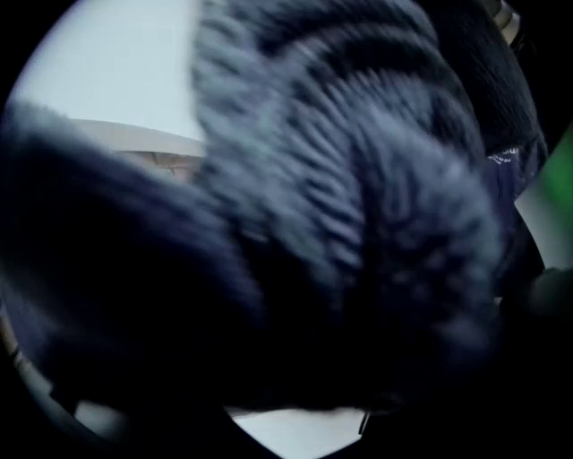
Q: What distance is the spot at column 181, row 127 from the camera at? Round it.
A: 26 centimetres
